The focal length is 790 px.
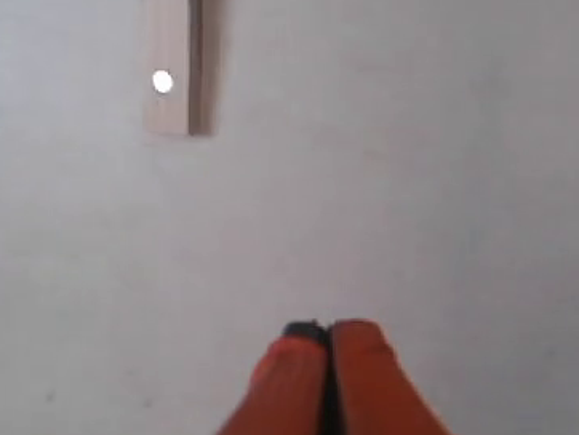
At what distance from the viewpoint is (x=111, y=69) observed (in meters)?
0.272

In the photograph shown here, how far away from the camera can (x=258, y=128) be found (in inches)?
10.09

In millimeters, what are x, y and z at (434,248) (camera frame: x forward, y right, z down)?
(241, 44, 10)

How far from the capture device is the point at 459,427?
24.5 cm

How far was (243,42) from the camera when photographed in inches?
10.00

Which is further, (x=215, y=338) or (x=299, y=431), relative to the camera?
(x=215, y=338)

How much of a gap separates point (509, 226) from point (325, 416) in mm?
150

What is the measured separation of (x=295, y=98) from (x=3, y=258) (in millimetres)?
128

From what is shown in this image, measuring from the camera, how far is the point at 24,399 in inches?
11.95

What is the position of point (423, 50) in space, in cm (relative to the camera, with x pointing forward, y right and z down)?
(23.4, 4.0, -5.0)

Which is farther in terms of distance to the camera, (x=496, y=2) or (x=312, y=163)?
(x=312, y=163)

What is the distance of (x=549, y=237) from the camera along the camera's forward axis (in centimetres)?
22.8

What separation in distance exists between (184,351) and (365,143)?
97 mm

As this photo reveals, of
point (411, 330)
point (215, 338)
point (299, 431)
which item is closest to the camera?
point (299, 431)

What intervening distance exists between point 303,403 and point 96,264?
20.5cm

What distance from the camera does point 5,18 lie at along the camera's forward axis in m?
0.285

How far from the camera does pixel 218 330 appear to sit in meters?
0.271

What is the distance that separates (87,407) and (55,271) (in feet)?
0.165

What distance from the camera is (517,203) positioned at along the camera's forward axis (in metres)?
0.230

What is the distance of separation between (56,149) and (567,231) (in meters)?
0.175

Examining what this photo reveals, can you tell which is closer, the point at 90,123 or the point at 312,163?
the point at 312,163

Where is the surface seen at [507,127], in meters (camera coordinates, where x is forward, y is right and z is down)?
(0.228, 0.064, -0.027)

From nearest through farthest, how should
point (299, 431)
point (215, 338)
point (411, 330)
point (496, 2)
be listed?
point (299, 431) → point (496, 2) → point (411, 330) → point (215, 338)
